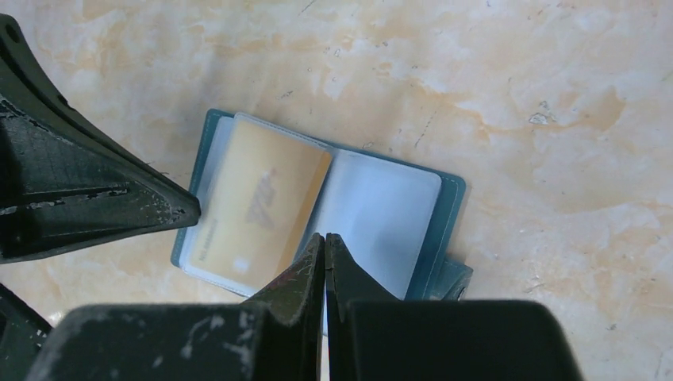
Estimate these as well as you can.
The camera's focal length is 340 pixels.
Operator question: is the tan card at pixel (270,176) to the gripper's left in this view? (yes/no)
yes
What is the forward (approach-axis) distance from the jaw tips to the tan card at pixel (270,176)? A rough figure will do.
Looks like 4 cm.
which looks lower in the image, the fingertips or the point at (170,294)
The point at (170,294) is lower in the image.
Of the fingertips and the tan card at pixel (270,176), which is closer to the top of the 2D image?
The tan card at pixel (270,176) is closer to the top edge than the fingertips.
